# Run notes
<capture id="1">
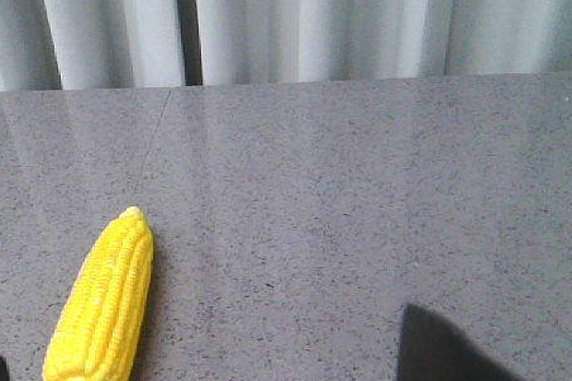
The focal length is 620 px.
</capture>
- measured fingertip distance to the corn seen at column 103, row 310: 10 inches
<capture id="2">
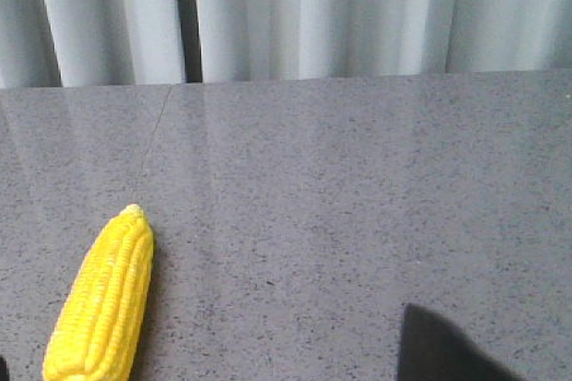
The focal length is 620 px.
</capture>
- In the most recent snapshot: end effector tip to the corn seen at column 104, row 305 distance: 10 inches
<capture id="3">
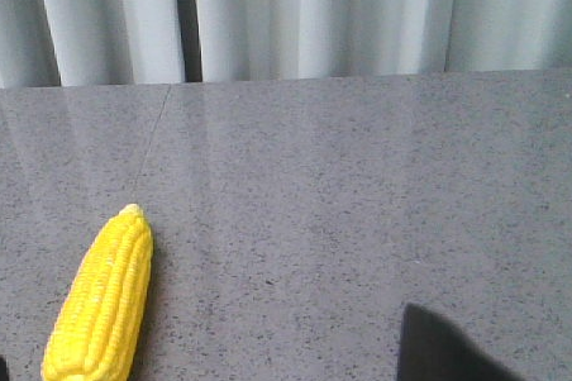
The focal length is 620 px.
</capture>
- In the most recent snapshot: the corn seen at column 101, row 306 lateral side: left
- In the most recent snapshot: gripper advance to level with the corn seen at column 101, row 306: 9 inches
